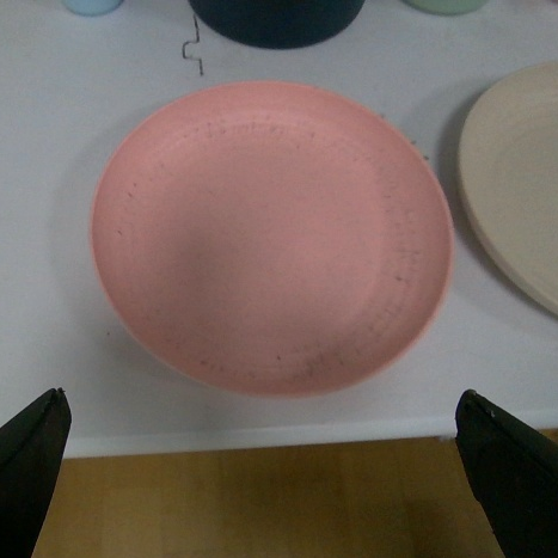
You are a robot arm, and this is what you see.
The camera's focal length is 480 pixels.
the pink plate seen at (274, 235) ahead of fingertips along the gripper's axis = 223 millimetres.
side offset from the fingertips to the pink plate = Right 36 millimetres.
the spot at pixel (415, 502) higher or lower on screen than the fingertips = Lower.
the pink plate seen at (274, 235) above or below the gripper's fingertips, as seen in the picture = Above.
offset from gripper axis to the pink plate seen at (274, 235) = Right 36 millimetres / down 59 millimetres.
